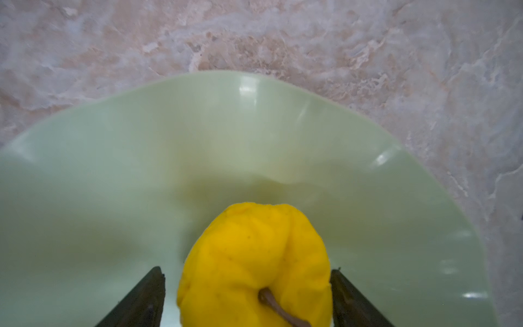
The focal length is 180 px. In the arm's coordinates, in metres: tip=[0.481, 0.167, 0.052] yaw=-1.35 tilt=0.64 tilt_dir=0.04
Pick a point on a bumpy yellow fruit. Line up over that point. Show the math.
Bumpy yellow fruit: at (255, 263)
Going straight down, the gripper lands at: (252, 276)
Offset right in the picture ≈ -0.002 m
Offset up in the picture ≈ 0.013 m
Picture right, in the arm's axes = (cos(yaw), sin(yaw)) = (cos(-1.35), sin(-1.35)) = (0.219, -0.976)
Picture up, in the arm's axes = (-sin(yaw), cos(yaw)) = (0.976, 0.219)
Move = offset right × picture right + offset up × picture up = -0.002 × (0.219, -0.976) + 0.013 × (0.976, 0.219) = (0.012, 0.005) m
Goal = tip + move = (0.481, 0.167) + (0.012, 0.005) = (0.493, 0.172) m
Distance to move = √(0.012² + 0.005²) = 0.013 m
Lined up already (within 0.02 m)? 0.013 < 0.02, so yes
